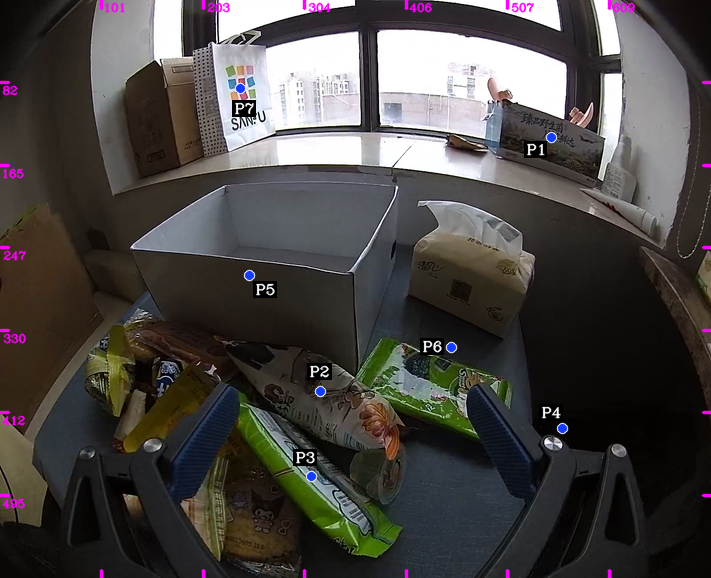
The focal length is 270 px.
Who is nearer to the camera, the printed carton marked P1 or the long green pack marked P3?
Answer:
The long green pack.
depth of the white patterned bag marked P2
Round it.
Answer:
0.19 m.
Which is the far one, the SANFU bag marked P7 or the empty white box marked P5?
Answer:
The SANFU bag.
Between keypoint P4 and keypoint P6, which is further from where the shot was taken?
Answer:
Keypoint P4.
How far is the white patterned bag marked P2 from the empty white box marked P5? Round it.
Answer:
0.11 m.
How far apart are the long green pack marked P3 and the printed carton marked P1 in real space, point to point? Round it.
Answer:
0.78 m.
